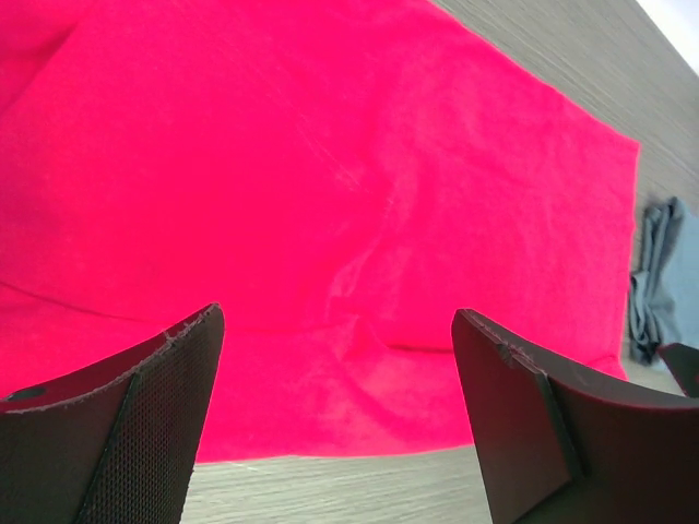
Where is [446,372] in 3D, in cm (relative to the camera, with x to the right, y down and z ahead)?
(7.4, 8.3, 33.0)

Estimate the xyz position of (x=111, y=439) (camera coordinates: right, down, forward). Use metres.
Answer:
(-0.043, 0.032, 0.077)

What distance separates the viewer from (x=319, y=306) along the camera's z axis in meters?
0.264

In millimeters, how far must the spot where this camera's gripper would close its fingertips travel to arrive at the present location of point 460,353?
42

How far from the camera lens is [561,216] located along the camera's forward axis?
0.432 meters

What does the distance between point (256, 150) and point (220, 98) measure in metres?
0.032

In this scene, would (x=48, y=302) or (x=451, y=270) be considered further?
(x=451, y=270)

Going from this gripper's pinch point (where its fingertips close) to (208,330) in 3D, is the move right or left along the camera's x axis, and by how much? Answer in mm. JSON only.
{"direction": "left", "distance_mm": 41}

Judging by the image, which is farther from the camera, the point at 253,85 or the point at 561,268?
the point at 561,268

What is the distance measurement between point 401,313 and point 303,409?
97 mm

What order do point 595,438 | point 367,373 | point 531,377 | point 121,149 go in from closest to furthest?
point 595,438 < point 531,377 < point 121,149 < point 367,373

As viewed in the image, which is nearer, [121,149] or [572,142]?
[121,149]

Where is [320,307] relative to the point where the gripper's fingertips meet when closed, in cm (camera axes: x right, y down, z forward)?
(-1.5, 0.8, 11.5)

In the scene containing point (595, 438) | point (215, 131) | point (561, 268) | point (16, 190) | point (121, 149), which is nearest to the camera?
point (595, 438)

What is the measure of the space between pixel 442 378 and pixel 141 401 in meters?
0.273

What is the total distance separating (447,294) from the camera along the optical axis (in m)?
0.334

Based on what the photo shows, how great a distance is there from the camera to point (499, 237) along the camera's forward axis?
374mm

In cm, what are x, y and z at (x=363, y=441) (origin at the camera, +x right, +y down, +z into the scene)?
(0.8, 11.9, 28.7)

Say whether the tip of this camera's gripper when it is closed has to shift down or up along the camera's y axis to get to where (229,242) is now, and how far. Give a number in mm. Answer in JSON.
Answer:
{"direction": "up", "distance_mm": 30}

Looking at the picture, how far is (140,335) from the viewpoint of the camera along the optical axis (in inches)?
8.08

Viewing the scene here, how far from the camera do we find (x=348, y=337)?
278 mm

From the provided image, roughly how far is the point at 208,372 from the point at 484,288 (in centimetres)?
27.9

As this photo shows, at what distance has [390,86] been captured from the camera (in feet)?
0.982

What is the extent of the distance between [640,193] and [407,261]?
0.407 metres

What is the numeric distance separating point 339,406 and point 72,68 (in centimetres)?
22.7

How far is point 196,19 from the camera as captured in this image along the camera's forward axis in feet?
0.725

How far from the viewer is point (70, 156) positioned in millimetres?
188
